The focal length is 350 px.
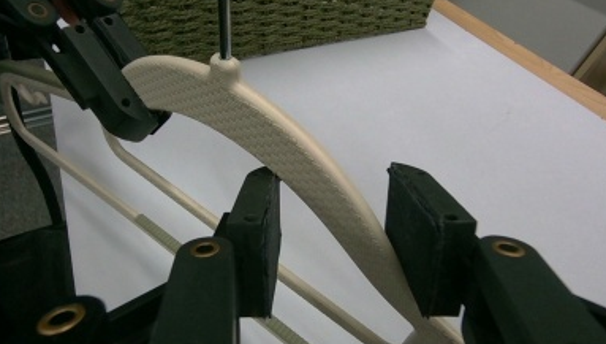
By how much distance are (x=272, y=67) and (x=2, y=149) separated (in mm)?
1186

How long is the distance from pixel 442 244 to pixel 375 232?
0.03 meters

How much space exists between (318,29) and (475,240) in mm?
359

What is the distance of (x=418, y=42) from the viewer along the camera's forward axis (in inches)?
17.12

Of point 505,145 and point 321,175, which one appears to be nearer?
point 321,175

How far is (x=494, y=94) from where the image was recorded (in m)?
0.37

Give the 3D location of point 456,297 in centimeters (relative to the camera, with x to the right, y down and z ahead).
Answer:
(3.4, 2.8, 7.7)

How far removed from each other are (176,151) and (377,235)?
0.709 feet

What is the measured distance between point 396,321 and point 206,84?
0.17m

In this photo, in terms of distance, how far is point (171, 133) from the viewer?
0.933 ft

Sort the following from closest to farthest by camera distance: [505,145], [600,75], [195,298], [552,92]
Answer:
[195,298]
[505,145]
[552,92]
[600,75]

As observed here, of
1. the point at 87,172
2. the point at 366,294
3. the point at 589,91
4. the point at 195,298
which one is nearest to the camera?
the point at 195,298

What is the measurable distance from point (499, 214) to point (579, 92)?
295mm

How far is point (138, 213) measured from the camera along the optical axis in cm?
21.7

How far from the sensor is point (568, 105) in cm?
37.3

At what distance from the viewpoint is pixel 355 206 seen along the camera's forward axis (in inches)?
4.02

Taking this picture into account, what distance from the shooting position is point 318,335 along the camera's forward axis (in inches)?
7.59

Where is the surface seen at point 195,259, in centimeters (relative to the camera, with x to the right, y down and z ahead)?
(-2.1, 1.7, 6.6)

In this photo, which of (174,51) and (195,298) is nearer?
(195,298)

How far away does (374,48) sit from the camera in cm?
41.2

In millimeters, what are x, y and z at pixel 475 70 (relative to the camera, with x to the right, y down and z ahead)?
(203, -119, 402)

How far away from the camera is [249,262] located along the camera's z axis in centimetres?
7.4

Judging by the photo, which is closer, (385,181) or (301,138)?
(301,138)
